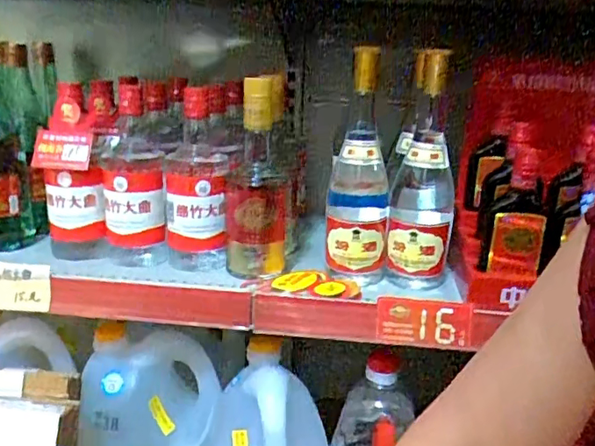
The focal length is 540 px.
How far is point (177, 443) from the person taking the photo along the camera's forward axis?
696 mm

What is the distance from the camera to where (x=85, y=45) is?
83.3 cm

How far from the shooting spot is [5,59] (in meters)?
0.753

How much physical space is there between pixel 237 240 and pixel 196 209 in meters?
0.064

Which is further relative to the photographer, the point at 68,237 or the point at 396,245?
the point at 68,237

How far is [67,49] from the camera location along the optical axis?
0.862 metres

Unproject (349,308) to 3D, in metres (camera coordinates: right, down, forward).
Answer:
(0.056, 0.092, 0.578)

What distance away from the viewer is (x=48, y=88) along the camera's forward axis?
0.803m

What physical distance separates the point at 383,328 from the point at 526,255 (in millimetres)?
175

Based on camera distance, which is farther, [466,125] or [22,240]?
[22,240]

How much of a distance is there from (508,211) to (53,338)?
590 millimetres

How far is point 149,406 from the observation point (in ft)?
2.266

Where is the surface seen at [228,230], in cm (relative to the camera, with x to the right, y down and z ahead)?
(-8.6, 1.0, 67.0)

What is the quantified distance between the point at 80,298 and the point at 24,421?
138mm

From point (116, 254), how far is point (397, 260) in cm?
35.2

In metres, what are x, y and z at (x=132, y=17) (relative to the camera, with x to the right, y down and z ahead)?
(-0.209, -0.261, 0.685)

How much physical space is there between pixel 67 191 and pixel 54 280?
0.119 m

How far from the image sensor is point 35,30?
2.744 feet

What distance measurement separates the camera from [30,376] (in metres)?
0.640

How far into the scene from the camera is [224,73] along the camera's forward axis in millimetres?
1278

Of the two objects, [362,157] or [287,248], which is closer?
[362,157]
